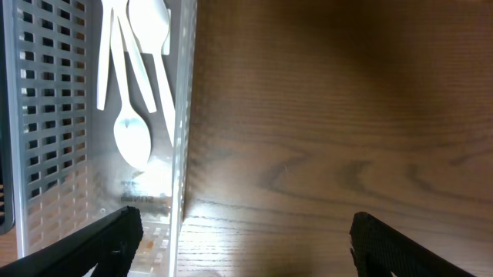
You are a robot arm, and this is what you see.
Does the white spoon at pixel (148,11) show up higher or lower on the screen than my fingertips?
Higher.
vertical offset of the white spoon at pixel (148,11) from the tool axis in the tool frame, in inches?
Up by 3.2 inches.
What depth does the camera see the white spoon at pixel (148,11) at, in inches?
Around 9.6 inches.
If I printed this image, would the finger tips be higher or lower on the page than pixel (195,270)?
Higher.
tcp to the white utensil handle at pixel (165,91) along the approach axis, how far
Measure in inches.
Around 7.2 inches.
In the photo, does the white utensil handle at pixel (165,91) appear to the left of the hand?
Yes.
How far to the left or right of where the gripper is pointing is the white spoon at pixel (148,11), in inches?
Left by 3.8 inches.
